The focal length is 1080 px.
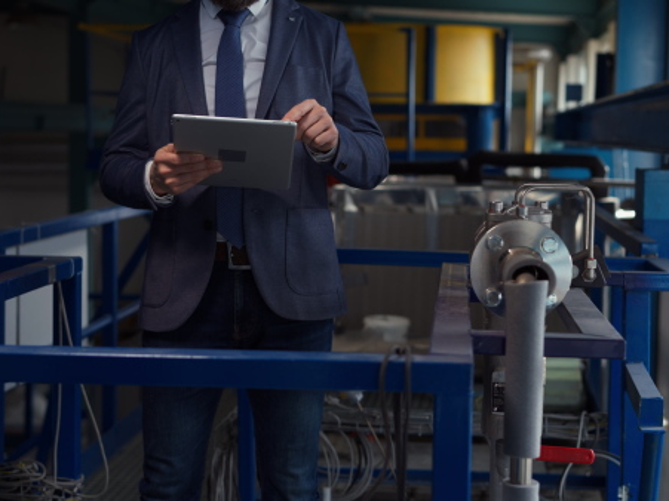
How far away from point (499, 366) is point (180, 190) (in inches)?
27.6

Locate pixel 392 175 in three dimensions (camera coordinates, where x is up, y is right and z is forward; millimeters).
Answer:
(469, 362, 6760)

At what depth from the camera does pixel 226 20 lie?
2.31m

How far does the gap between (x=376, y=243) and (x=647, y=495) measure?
298 cm

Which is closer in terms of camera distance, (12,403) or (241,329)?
(241,329)

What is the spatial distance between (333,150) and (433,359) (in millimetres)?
738

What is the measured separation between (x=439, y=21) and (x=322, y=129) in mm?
14748

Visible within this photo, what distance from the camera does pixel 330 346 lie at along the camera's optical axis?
238 centimetres

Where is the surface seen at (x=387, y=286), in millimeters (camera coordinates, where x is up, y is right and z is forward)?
(-170, 249, 5039)

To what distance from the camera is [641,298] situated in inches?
93.4

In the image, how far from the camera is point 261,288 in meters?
2.19

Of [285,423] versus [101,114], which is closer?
[285,423]

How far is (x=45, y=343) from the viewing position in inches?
177

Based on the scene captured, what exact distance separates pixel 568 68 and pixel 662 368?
12.2 meters

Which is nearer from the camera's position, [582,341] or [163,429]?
[582,341]

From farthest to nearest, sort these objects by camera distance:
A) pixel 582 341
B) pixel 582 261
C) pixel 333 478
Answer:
pixel 333 478, pixel 582 261, pixel 582 341

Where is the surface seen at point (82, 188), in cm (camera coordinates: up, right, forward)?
(68, -280, 1206)

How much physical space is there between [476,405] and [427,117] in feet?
23.7

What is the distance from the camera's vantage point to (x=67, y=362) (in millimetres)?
1578

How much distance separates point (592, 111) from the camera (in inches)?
249

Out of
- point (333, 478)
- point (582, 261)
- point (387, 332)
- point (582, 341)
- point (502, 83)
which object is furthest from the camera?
point (502, 83)

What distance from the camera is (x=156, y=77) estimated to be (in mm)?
2343

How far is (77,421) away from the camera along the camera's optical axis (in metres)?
2.79
